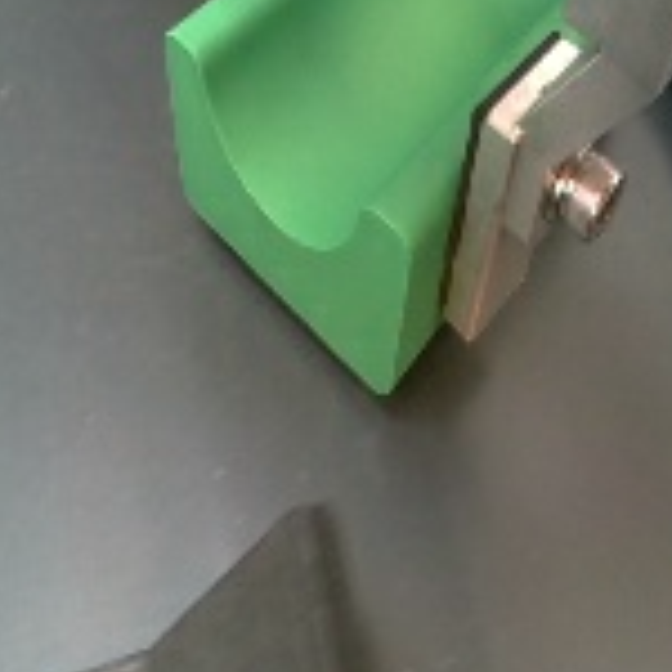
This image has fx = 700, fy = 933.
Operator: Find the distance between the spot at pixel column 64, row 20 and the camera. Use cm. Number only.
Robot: 18.9
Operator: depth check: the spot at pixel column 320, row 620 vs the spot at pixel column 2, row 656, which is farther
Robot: spot at pixel column 2, row 656
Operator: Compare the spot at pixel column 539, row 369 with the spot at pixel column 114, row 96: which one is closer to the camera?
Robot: spot at pixel column 539, row 369
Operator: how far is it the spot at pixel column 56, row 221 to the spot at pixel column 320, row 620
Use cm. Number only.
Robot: 10.6
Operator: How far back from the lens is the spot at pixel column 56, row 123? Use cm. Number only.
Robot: 17.2
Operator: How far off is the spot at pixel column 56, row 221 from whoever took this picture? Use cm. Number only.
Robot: 15.9
